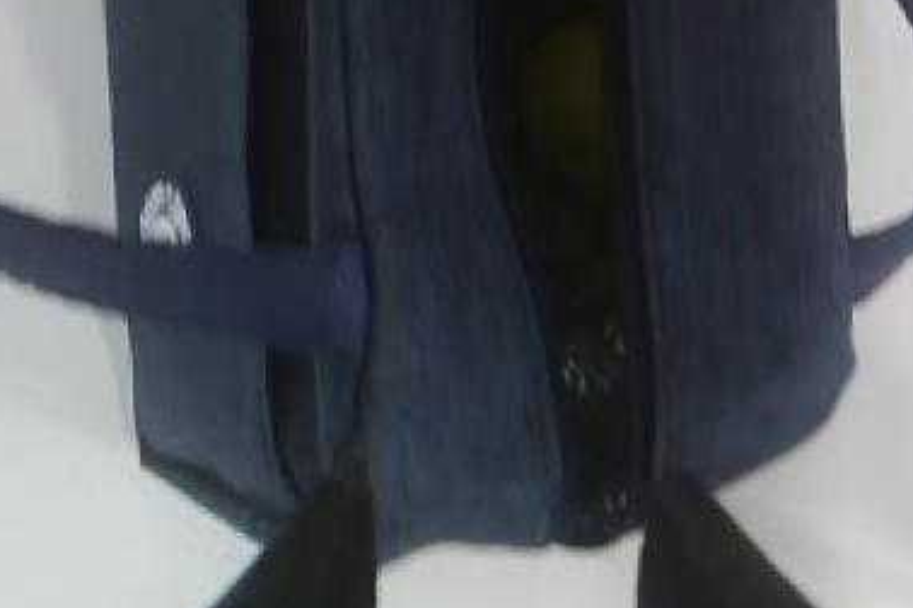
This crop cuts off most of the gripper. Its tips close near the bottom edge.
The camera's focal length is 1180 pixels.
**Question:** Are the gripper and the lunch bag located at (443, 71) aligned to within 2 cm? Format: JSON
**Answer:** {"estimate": false}

